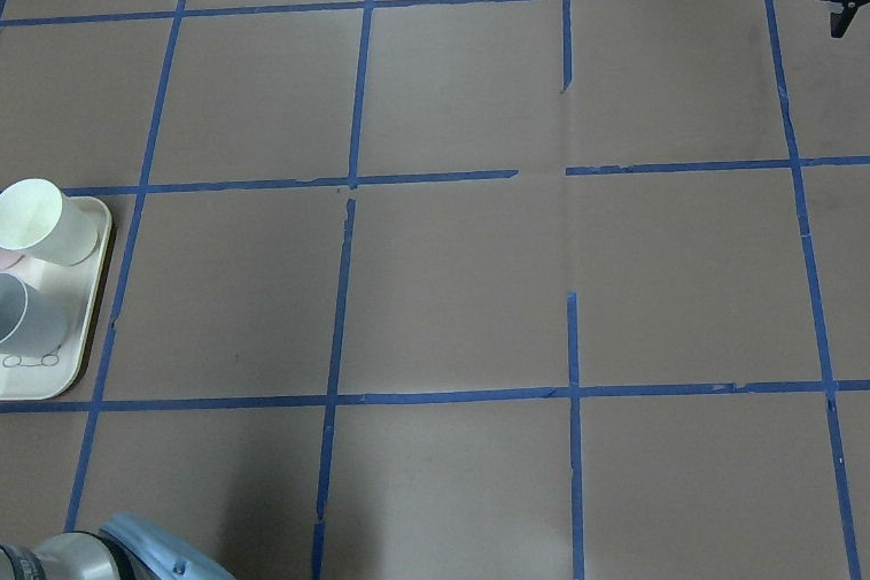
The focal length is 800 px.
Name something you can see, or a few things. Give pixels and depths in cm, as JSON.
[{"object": "pale green plastic cup", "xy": [33, 216], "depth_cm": 85.0}]
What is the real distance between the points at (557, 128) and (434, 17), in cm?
21.8
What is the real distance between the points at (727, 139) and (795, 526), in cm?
39.6
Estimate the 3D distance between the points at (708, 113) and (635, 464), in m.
0.388
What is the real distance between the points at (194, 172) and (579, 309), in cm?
46.4
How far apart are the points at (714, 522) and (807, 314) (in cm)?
22.0
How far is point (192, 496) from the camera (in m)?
0.766
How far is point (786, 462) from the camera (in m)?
0.748
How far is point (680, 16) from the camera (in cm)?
95.8
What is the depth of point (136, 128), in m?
0.941
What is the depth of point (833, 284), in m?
0.816
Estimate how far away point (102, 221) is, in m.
0.882
